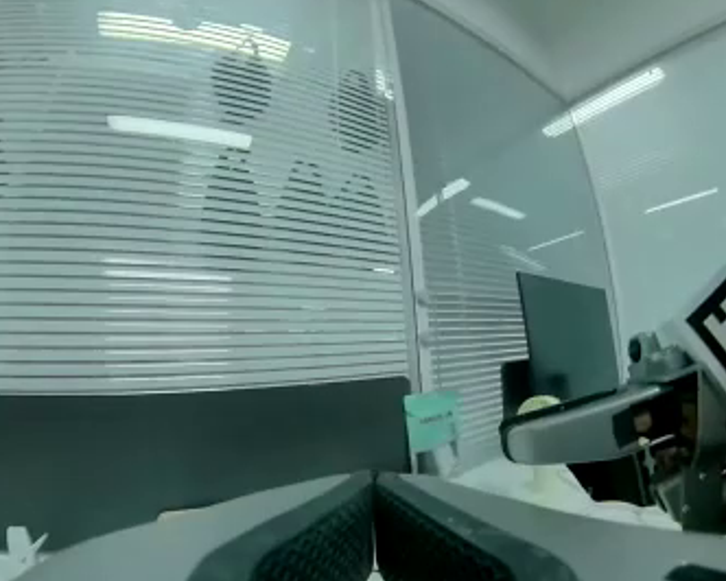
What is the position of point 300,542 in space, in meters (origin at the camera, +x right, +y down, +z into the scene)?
(-0.015, 0.059, 0.064)

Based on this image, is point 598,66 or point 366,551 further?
point 598,66

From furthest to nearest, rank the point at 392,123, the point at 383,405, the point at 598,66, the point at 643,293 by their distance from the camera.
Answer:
the point at 598,66 → the point at 643,293 → the point at 392,123 → the point at 383,405

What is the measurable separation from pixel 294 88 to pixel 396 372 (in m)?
0.723

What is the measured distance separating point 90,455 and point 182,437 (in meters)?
0.138

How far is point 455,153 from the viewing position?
37.87 inches

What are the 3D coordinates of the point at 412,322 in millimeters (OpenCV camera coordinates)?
(110, 70, 729)

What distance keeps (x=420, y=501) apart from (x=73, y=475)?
532 millimetres

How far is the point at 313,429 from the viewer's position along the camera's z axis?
1.718 feet

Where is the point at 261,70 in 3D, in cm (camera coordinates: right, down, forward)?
(-24.3, -53.6, 71.1)

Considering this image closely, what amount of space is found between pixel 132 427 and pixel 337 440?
33.1 cm

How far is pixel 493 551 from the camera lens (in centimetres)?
5.4

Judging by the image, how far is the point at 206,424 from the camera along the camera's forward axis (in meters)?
0.444

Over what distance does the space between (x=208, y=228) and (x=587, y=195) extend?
1660 millimetres

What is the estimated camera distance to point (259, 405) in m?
0.489

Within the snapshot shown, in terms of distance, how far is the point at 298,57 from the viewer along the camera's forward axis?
772 mm

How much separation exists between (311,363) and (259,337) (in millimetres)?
113

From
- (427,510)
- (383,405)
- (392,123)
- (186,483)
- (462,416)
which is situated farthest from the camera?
(392,123)

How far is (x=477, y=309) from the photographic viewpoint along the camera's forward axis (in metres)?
0.856

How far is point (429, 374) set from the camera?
70.3 centimetres

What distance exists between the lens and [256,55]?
2.343ft

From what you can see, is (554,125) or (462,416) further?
(554,125)

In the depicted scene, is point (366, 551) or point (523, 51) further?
point (523, 51)
